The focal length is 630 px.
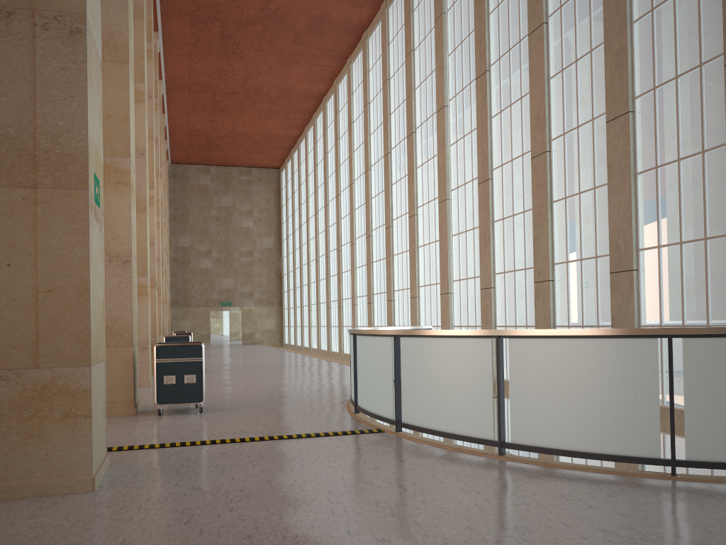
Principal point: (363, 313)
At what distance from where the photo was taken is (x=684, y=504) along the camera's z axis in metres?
6.33

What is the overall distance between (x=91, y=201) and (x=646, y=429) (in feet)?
23.7

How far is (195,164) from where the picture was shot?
59.8 meters

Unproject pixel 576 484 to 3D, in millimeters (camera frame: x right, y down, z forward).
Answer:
(2445, 1957, 7200)

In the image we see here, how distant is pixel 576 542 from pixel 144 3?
69.9ft

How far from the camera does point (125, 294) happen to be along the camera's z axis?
1363 cm

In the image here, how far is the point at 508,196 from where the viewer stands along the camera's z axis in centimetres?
1927

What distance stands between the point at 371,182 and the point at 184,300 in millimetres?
32295

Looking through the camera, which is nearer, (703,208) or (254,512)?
(254,512)

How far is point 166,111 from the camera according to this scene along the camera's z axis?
147 feet

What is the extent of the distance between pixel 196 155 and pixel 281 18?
27419 mm

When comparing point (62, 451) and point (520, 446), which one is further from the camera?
point (520, 446)

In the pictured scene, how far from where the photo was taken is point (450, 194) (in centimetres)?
2342

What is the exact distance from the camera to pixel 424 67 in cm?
2572

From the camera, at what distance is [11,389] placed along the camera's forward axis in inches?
279

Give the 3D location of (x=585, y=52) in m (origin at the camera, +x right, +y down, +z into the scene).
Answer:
(5.52, -6.45, 15.52)

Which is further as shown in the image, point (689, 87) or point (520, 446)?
point (689, 87)

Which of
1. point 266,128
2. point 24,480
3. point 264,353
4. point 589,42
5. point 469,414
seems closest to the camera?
point 24,480

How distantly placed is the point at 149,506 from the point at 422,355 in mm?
4856

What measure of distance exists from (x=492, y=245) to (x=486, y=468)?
13022 millimetres

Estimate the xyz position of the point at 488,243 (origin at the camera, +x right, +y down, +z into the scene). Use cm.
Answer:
(406, -225, 2025)

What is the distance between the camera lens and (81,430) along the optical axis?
23.9 ft

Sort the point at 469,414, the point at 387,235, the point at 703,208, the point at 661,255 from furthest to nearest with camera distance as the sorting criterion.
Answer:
1. the point at 387,235
2. the point at 661,255
3. the point at 703,208
4. the point at 469,414
